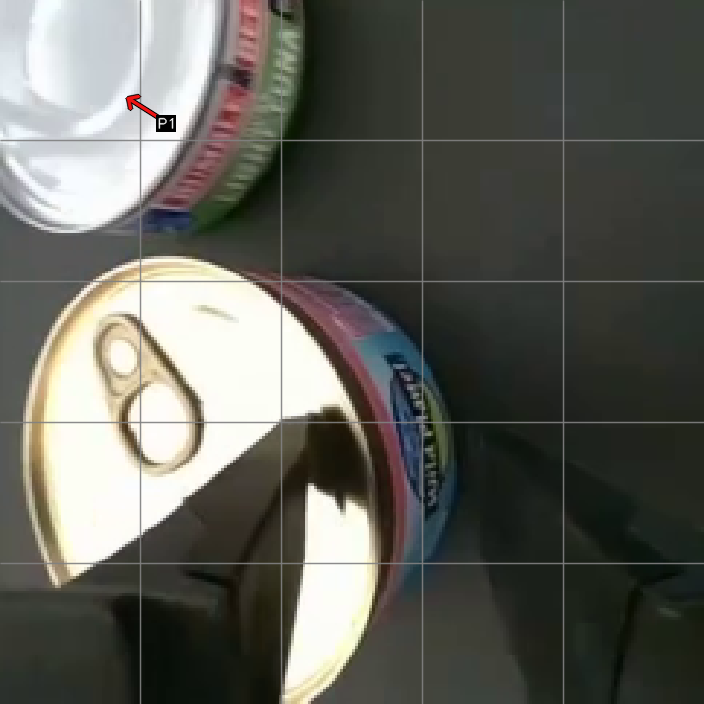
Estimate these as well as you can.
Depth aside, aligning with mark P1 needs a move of 2.0 inches to the left and 2.3 inches up.
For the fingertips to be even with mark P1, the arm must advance 1.9 inches.
